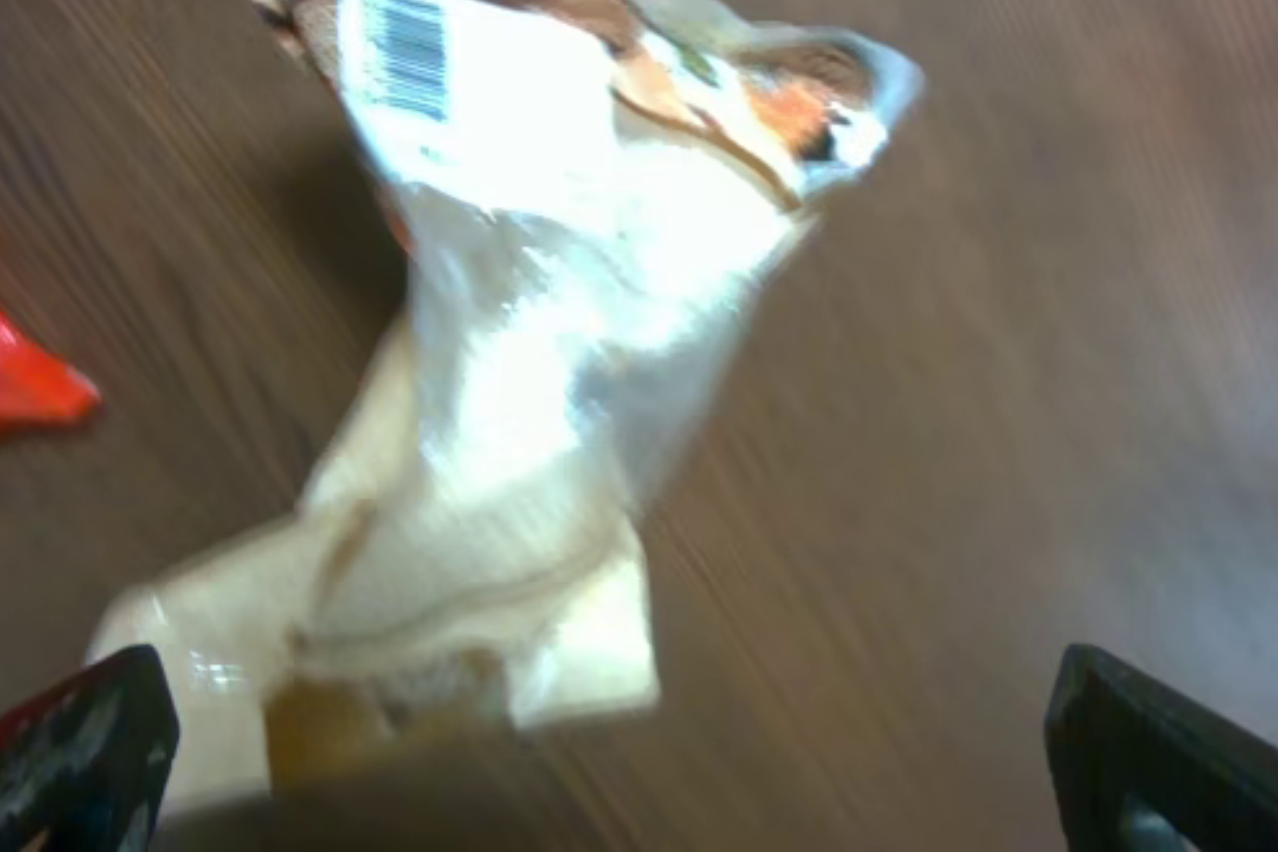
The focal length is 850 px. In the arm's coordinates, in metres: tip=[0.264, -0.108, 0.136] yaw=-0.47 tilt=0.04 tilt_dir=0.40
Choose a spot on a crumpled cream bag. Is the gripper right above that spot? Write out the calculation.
Crumpled cream bag: at (497, 362)
Spot straight below the gripper: (611, 406)
Error right in the picture ≈ -0.020 m
Error up in the picture ≈ 0.013 m
Picture right, in the arm's axes = (cos(yaw), sin(yaw)) = (cos(-0.47), sin(-0.47)) = (0.892, -0.453)
Picture up, in the arm's axes = (-sin(yaw), cos(yaw)) = (0.453, 0.892)
Move = error right * picture right + error up * picture up = -0.020 * (0.892, -0.453) + 0.013 * (0.453, 0.892) = (-0.012, 0.021) m
Goal = tip + move = (0.264, -0.108) + (-0.012, 0.021) = (0.252, -0.087) m
Length of the move = sqrt((-0.012)^2 + 0.021^2) = 0.024 m
Lined up (within 0.02 m)? 0.024 >= 0.02, so no
